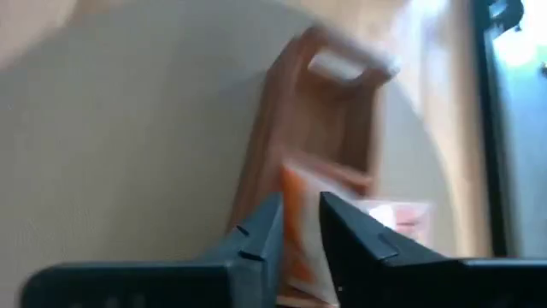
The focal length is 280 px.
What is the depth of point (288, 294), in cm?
13.7
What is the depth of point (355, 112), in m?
0.213
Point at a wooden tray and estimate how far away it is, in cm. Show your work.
Pixel: (326, 77)
Edges: (255, 122), (374, 153)
Size in pixels = √((374 - 255)² + (153 - 122)²) = 123 px
Physical size ≈ 8.5 cm
Distance from the camera = focal length × physical size / size in pixels = 280 × 8.5 / 123 = 19.3 cm
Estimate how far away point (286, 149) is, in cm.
16.4
